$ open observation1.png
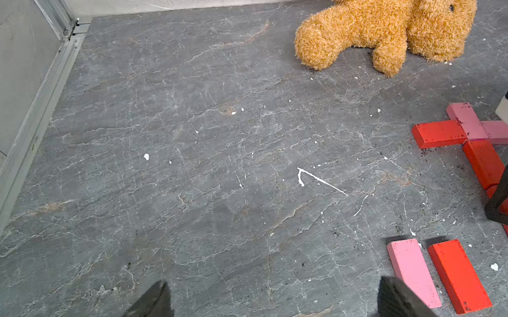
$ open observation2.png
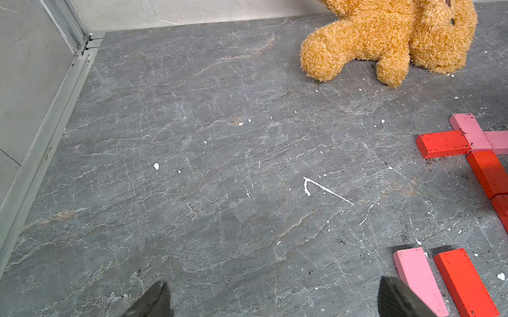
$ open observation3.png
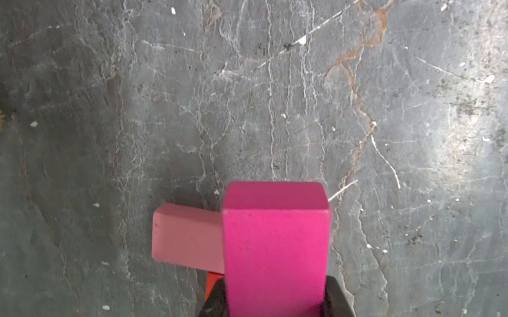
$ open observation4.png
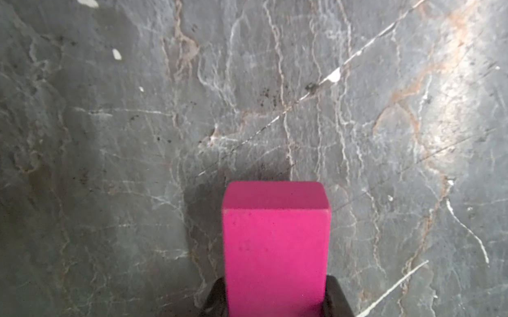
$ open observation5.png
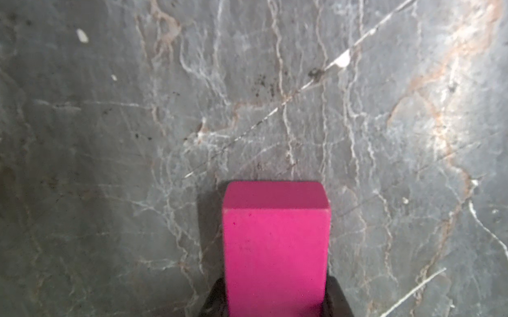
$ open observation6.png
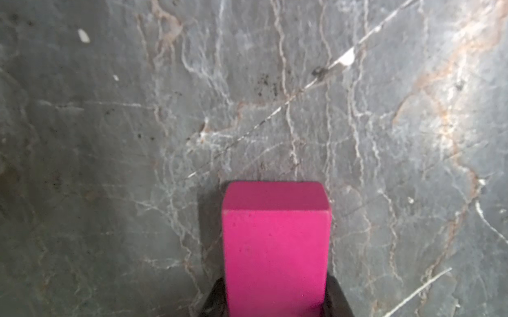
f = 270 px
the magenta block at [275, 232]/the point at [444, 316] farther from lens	The point at [444, 316]
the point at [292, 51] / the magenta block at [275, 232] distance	4.4 centimetres
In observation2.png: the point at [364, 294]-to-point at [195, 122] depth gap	14.2 centimetres
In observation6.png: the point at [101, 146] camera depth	8.3 centimetres
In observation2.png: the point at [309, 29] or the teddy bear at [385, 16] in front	The teddy bear at [385, 16]
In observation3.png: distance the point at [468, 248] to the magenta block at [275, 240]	14.0 centimetres
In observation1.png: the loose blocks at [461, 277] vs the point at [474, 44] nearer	The loose blocks at [461, 277]
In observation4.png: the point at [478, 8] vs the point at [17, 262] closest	The point at [478, 8]
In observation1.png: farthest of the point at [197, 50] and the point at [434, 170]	The point at [197, 50]
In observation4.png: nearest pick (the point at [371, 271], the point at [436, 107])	The point at [436, 107]
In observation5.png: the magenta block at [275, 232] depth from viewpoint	7.2 centimetres
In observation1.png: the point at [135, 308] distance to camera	8.3 centimetres
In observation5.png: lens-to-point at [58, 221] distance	9.4 centimetres
